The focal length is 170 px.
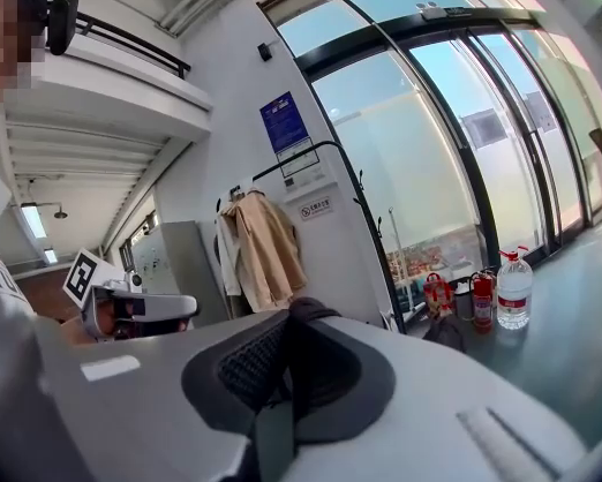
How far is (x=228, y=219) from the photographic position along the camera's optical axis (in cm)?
102.3

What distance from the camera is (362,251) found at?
1.206m

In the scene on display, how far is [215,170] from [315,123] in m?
1.085

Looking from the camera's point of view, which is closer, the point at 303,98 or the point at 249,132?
the point at 303,98

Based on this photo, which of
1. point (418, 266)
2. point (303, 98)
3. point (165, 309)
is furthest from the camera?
point (418, 266)

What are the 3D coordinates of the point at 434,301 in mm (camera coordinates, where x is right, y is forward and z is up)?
(1018, 1138, -483)

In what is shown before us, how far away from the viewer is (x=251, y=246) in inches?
37.94

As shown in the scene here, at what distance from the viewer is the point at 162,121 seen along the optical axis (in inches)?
43.66

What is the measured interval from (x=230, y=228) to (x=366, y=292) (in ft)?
3.466

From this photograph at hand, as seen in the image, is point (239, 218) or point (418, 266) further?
point (418, 266)

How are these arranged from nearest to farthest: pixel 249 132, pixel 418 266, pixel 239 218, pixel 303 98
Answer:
pixel 239 218
pixel 303 98
pixel 249 132
pixel 418 266

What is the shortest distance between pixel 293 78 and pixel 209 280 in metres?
2.100

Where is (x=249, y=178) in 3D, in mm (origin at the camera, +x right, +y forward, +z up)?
(-369, 1172, 448)

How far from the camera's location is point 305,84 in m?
1.105

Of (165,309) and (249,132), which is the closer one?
(165,309)

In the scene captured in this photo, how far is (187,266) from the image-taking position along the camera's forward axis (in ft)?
5.011

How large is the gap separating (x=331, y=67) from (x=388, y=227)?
1.729 m

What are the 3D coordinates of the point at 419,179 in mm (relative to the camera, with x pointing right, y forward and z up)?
(1022, 1283, 514)

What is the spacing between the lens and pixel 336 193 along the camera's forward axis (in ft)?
4.023

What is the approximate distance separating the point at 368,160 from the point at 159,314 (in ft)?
5.480

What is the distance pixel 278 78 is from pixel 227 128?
67.8 centimetres

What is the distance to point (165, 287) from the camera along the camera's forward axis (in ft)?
4.735

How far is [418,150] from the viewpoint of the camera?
1.237 metres
